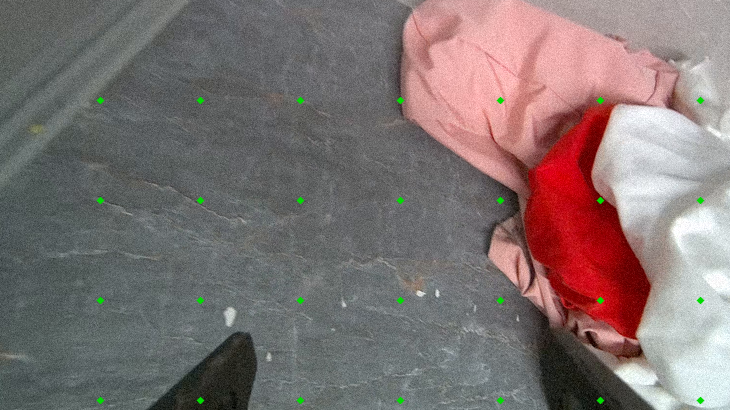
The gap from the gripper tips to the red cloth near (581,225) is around 20.0 centimetres.
